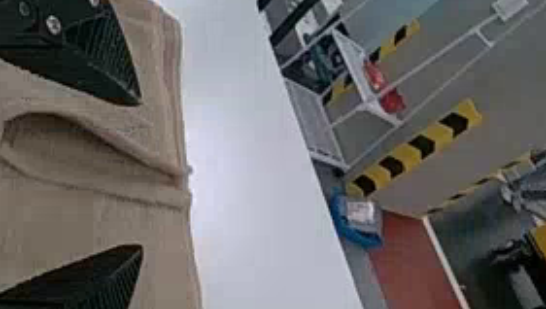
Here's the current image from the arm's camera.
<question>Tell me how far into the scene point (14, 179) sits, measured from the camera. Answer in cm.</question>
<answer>28.7cm</answer>
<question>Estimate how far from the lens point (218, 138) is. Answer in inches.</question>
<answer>18.2in</answer>
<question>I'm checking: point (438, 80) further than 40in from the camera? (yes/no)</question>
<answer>yes</answer>
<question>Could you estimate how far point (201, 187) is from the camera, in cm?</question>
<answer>40.2cm</answer>
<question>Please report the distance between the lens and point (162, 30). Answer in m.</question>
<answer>0.462m</answer>
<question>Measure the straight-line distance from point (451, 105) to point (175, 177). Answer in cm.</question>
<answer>191.8cm</answer>
